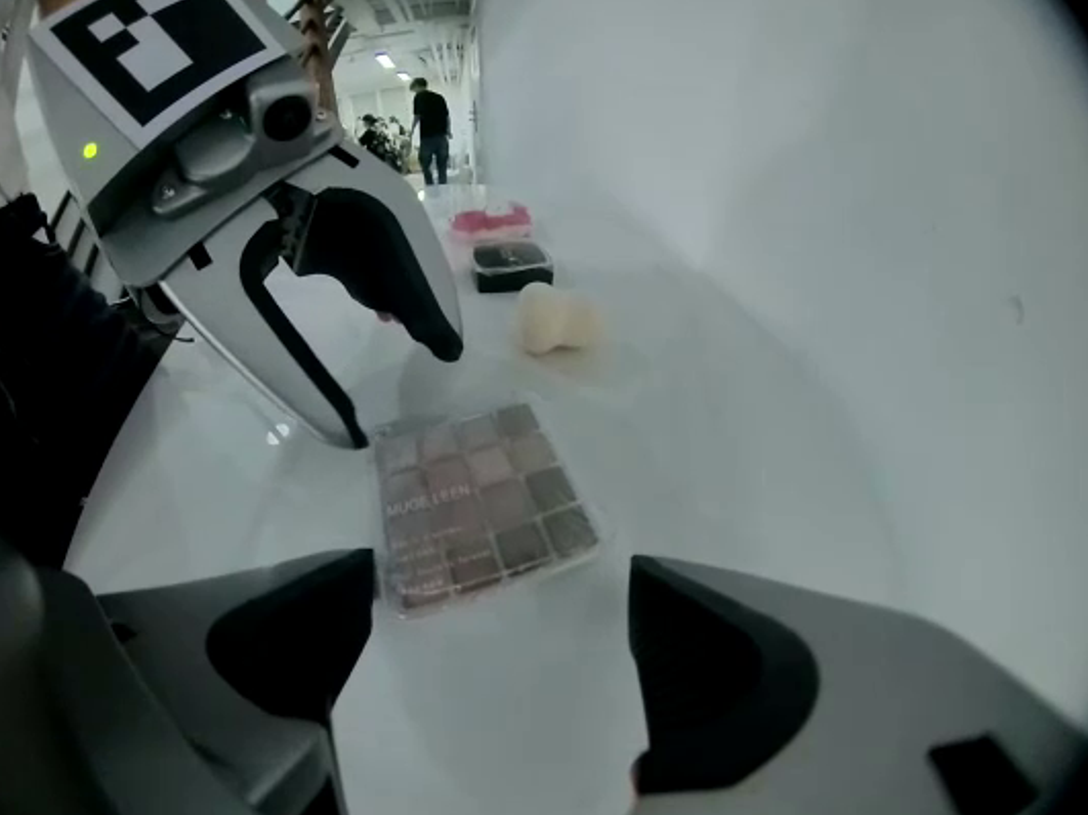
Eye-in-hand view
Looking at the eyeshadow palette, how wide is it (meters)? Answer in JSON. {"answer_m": 0.083}
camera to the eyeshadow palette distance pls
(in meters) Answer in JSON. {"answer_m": 0.125}
